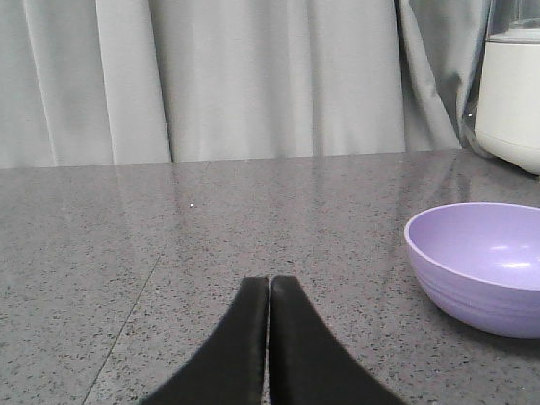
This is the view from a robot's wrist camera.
Which way must you shift to be aligned with the bowl at pixel <498, 265>: left or right?
[A] left
[B] right
[B]
How far in the gripper's pointing direction does the bowl at pixel <498, 265> lie beyond the fingertips?
[A] 41.9 centimeters
[B] 21.6 centimeters
[B]
